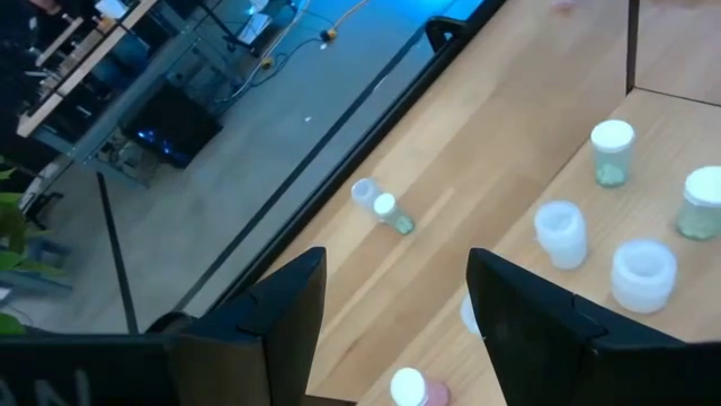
Camera distance of the pink bottle located at <411, 388>? No need to be exact. Answer: Around 26 centimetres.
Length of the straight line joining point <97, 367> and point <648, 143>? No need to be exact. Answer: Around 40 centimetres.
Does point <648, 143> or point <159, 248> sit farther from the camera? Answer: Point <159, 248>.
Please determine how far apart point <121, 298> and the pink bottle located at <411, 388> are. No need to be exact. Answer: Around 269 centimetres.
Which one is more in the foreground, point <294, 310> or point <97, 367>? Answer: Point <97, 367>.
Which is nearest the camera out of point <94, 47> and point <428, 175>? Answer: Point <428, 175>.
